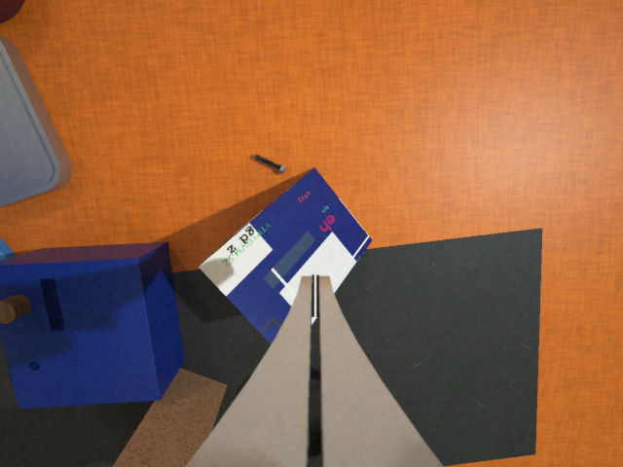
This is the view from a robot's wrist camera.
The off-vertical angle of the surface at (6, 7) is 0°.
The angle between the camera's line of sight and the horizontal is 79°.
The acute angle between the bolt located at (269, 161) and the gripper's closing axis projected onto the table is 25°.
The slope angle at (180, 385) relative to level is 90°.
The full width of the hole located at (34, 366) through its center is 7mm.
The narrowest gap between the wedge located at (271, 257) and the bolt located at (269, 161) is 11mm.
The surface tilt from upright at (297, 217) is 47°.
